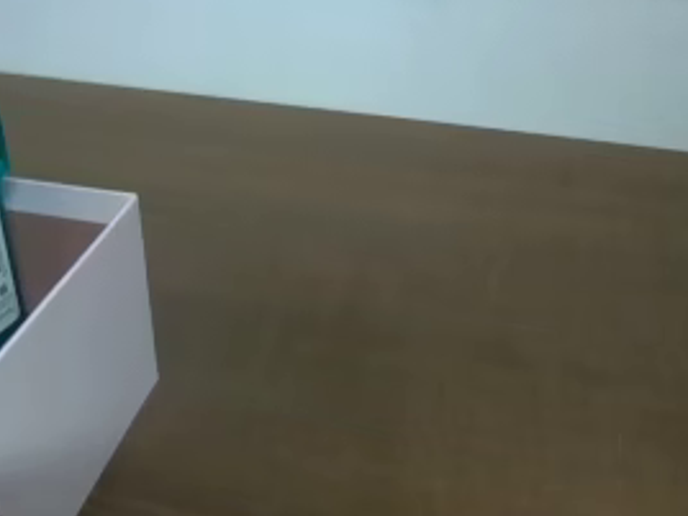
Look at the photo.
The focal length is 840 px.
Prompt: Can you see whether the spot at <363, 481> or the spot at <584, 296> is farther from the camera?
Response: the spot at <584, 296>

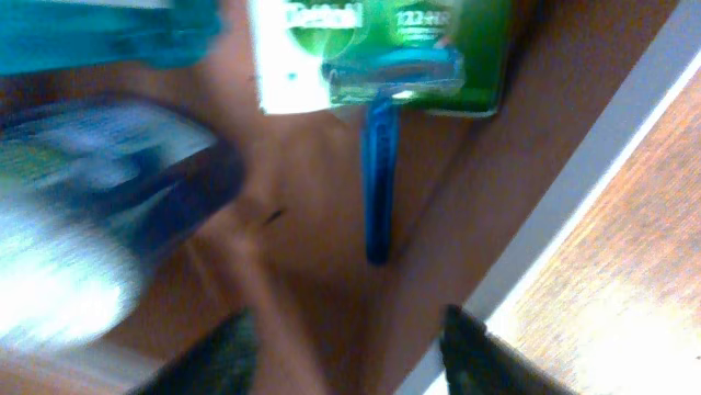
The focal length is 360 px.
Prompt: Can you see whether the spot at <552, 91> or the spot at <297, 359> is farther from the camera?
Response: the spot at <297, 359>

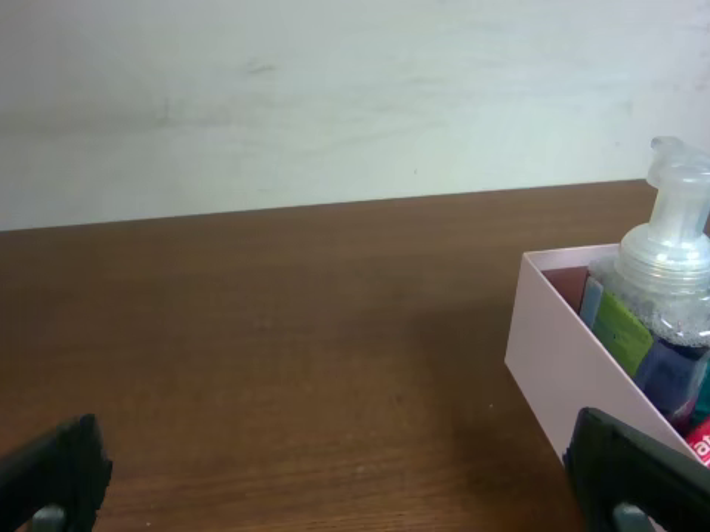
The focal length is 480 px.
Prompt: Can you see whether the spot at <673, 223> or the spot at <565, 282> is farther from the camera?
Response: the spot at <565, 282>

